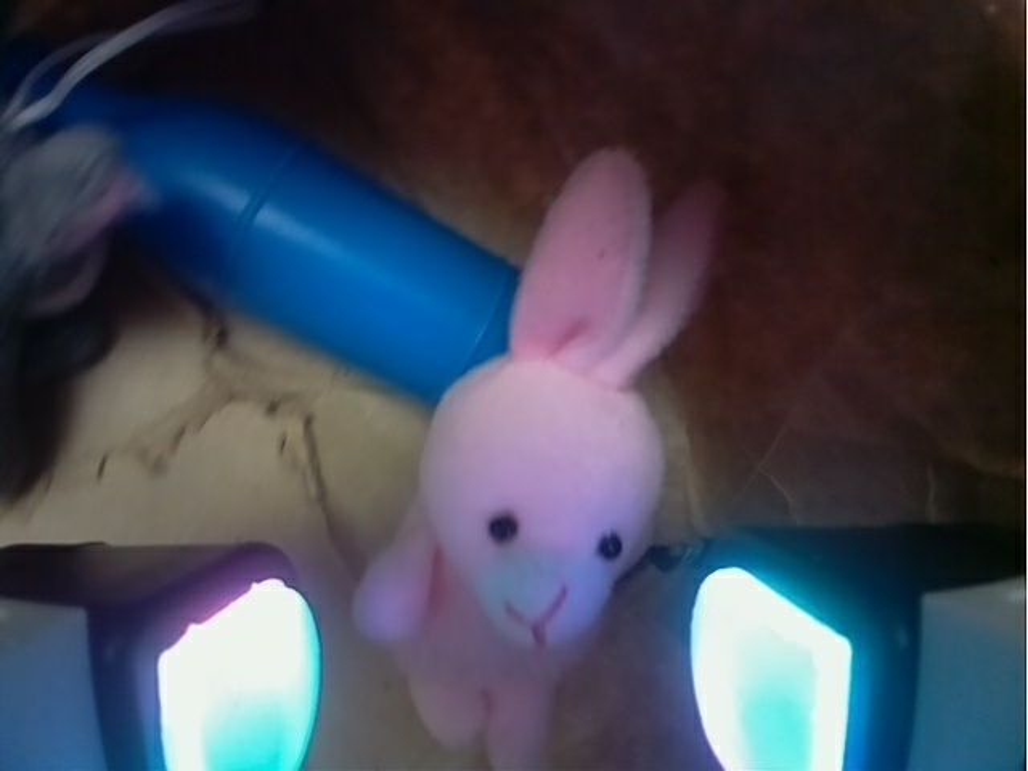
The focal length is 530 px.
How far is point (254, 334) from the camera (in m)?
0.113
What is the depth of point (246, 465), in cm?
10.8
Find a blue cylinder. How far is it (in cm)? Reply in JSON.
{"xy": [259, 220], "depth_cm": 8.5}
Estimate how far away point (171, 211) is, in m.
0.083
